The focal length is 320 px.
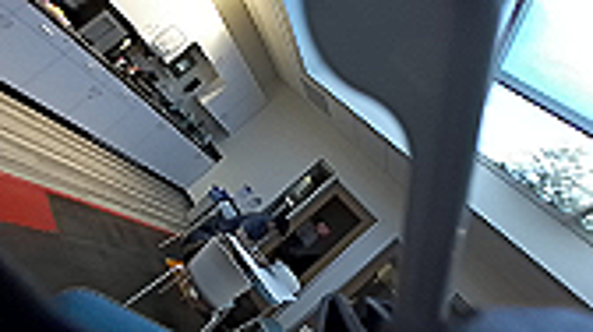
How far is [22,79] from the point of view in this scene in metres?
3.562

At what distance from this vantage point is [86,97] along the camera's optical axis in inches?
162.04

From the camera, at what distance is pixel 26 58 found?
137.32 inches

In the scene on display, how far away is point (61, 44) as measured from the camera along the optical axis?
3.627 meters

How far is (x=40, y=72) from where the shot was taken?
11.949 ft

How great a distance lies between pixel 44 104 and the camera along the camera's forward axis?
12.594 ft

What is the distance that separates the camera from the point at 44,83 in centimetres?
372.0

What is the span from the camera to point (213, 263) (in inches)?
97.88

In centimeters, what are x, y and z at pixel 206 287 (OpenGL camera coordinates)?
(-66.5, -87.7, -245.8)

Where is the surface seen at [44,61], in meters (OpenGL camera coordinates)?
(-2.839, 1.295, -3.607)

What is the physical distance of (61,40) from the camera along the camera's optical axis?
3.610 m
